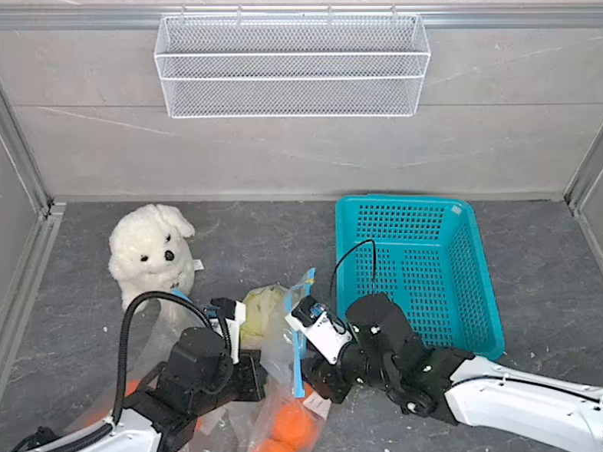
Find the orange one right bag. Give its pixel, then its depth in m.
(291, 427), 0.839 m
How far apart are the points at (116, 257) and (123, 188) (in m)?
0.39
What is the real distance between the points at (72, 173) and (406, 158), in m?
0.73
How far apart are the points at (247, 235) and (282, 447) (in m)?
0.47
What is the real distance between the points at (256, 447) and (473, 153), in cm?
75.0
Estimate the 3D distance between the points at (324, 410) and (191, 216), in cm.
55.7
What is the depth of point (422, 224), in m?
1.12
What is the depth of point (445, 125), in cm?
112.7
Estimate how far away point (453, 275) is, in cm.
107.5
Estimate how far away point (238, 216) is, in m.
1.20
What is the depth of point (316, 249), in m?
1.14
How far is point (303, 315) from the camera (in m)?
0.74
